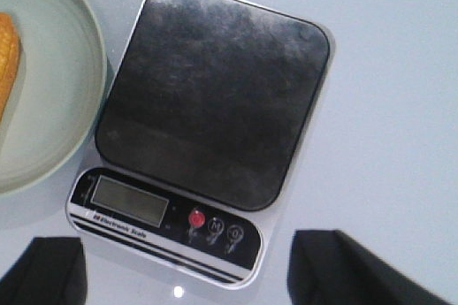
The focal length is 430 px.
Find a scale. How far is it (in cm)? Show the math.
Position in the image: (206, 112)
Edges: (154, 260), (247, 3)
Apparent size = √((247 - 154)² + (260 - 3)²) = 273 px
Actual size ≈ 19.6 cm
Distance = focal length · actual size / apparent size = 430 · 19.6 / 273 = 30.9 cm
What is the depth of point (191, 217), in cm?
31.2
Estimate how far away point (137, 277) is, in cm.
33.4
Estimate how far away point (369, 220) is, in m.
0.33
